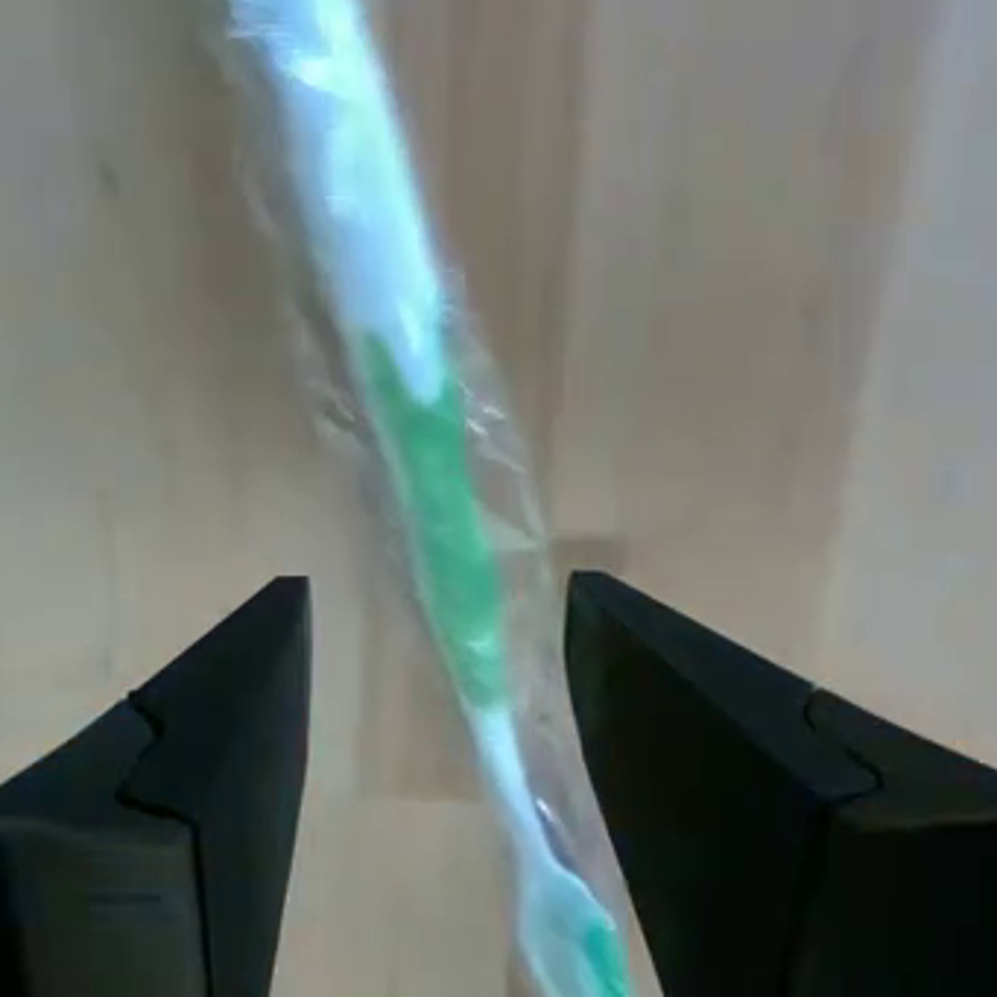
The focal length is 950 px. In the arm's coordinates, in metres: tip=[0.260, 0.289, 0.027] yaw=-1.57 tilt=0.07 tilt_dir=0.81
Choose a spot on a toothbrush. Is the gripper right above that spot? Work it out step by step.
Toothbrush: at (296, 4)
Where the gripper would land: (450, 532)
Gap right in the picture ~ -0.021 m
Gap up in the picture ~ 0.069 m
Picture right, in the arm's axes = (cos(yaw), sin(yaw)) = (cos(-1.57), sin(-1.57)) = (0.001, -1.000)
Picture up, in the arm's axes = (-sin(yaw), cos(yaw)) = (1.000, 0.001)
Move = gap right * picture right + gap up * picture up = -0.021 * (0.001, -1.000) + 0.069 * (1.000, 0.001) = (0.069, 0.021) m
New position = tip + move = (0.260, 0.289) + (0.069, 0.021) = (0.329, 0.310) m
Distance to move = sqrt(0.069**2 + 0.021**2) = 0.072 m
Lined up (within 0.02 m)? 0.072 >= 0.02, so no
